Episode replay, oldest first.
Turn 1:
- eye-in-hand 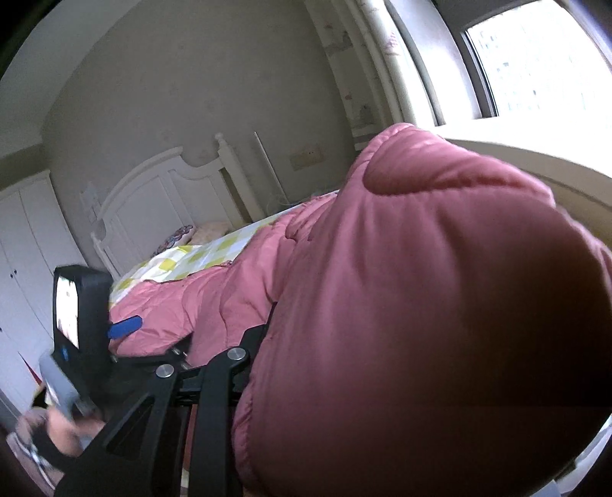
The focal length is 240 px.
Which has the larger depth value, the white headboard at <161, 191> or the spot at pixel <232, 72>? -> My answer is the white headboard at <161, 191>.
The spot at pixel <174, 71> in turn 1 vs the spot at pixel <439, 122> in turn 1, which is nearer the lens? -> The spot at pixel <439, 122> in turn 1, by the look of it.
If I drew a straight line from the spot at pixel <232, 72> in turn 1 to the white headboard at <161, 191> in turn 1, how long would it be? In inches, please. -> Roughly 36.0 in.
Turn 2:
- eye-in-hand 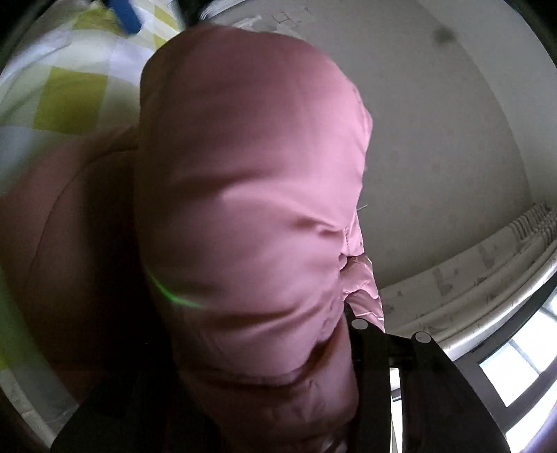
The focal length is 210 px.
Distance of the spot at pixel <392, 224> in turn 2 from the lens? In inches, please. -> Close to 48.7 in.
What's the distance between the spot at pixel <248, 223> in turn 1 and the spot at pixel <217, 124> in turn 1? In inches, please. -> Just about 26.1 in.
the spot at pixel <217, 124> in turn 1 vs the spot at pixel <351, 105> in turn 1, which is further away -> The farther one is the spot at pixel <217, 124> in turn 1.
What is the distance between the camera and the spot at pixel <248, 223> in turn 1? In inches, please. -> 56.4 in or so.
